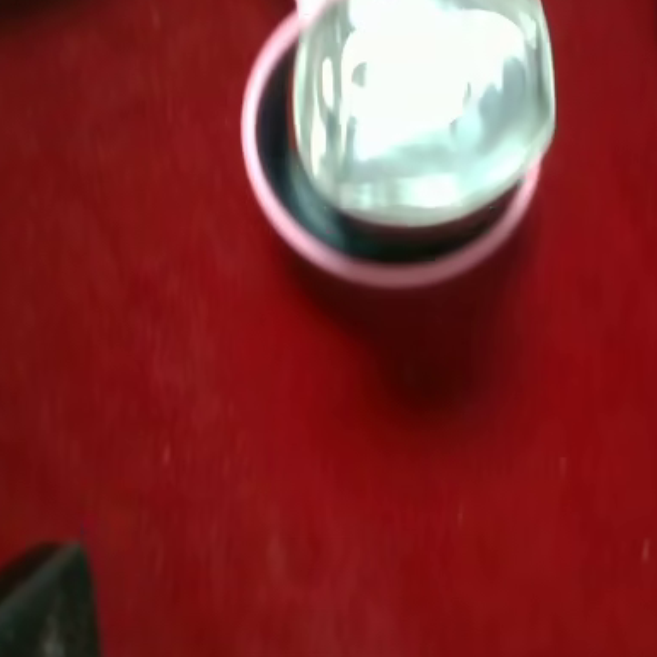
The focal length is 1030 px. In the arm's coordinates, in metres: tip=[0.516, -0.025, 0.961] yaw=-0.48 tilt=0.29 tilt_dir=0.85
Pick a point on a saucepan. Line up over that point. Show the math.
Saucepan: pixel (279, 188)
Spot straight below the gripper: (423, 365)
Gap right in the image ≈ -0.043 m
Gap up in the image ≈ 0.059 m
Image right, in the arm's axes = (cos(yaw), sin(yaw)) = (cos(-0.48), sin(-0.48)) = (0.887, -0.462)
Image up, in the arm's axes = (-sin(yaw), cos(yaw)) = (0.462, 0.887)
Move = gap right · image right + gap up · image up = -0.043 · (0.887, -0.462) + 0.059 · (0.462, 0.887) = (-0.011, 0.072) m
Goal = tip + move = (0.516, -0.025) + (-0.011, 0.072) = (0.505, 0.047) m
Length of the move = √((-0.011)² + 0.072²) = 0.073 m
Already lined up (within 0.02 m)? 0.073 ≥ 0.02, so no
